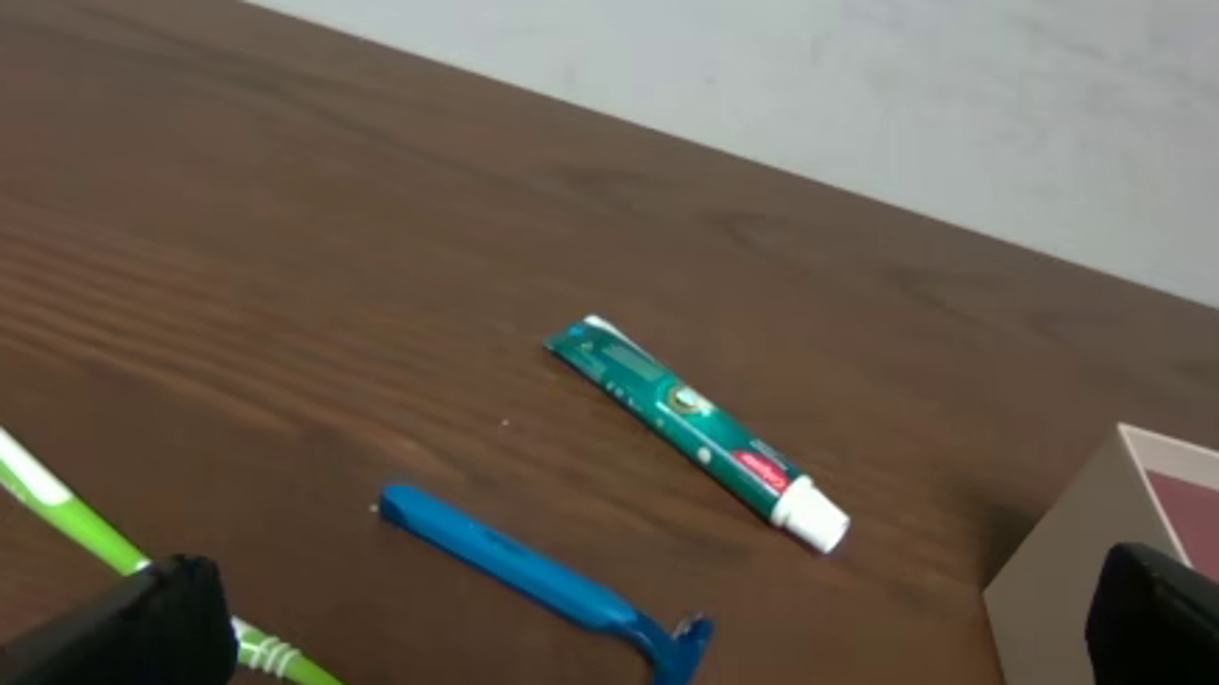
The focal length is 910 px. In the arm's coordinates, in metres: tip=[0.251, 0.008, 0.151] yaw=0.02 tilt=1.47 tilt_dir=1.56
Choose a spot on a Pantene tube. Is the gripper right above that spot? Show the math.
Pantene tube: at (591, 345)
Going straight down, the gripper lands: below the image
Error right in the image ≈ 0.026 m
Error up in the image ≈ 0.251 m
Image right, in the arm's axes = (cos(yaw), sin(yaw)) = (cos(0.02), sin(0.02)) = (1.000, 0.020)
Image up, in the arm's axes = (-sin(yaw), cos(yaw)) = (-0.020, 1.000)
Move = error right · image right + error up · image up = 0.026 · (1.000, 0.020) + 0.251 · (-0.020, 1.000) = (0.021, 0.252) m
Goal = tip + move = (0.251, 0.008) + (0.021, 0.252) = (0.272, 0.260) m
Length of the move = √(0.021² + 0.252²) = 0.253 m
Lined up (within 0.02 m)? 0.253 ≥ 0.02, so no
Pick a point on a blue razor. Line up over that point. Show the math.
Blue razor: at (524, 568)
Going straight down, the gripper lands: below the image
Error right in the image ≈ 0.012 m
Error up in the image ≈ 0.130 m
Image right, in the arm's axes = (cos(yaw), sin(yaw)) = (cos(0.02), sin(0.02)) = (1.000, 0.020)
Image up, in the arm's axes = (-sin(yaw), cos(yaw)) = (-0.020, 1.000)
Move = error right · image right + error up · image up = 0.012 · (1.000, 0.020) + 0.130 · (-0.020, 1.000) = (0.009, 0.130) m
Goal = tip + move = (0.251, 0.008) + (0.009, 0.130) = (0.260, 0.138) m
Length of the move = √(0.009² + 0.130²) = 0.130 m
Lined up before moving (within 0.02 m)? 0.130 ≥ 0.02, so no
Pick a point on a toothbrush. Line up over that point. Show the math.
Toothbrush: at (46, 499)
Going straight down, the gripper lands: below the image
Error right in the image ≈ -0.131 m
Error up in the image ≈ 0.126 m
Image right, in the arm's axes = (cos(yaw), sin(yaw)) = (cos(0.02), sin(0.02)) = (1.000, 0.020)
Image up, in the arm's axes = (-sin(yaw), cos(yaw)) = (-0.020, 1.000)
Move = error right · image right + error up · image up = -0.131 · (1.000, 0.020) + 0.126 · (-0.020, 1.000) = (-0.134, 0.123) m
Goal = tip + move = (0.251, 0.008) + (-0.134, 0.123) = (0.117, 0.131) m
Length of the move = √((-0.134)² + 0.123²) = 0.182 m
Lined up before moving (within 0.02 m)? 0.182 ≥ 0.02, so no
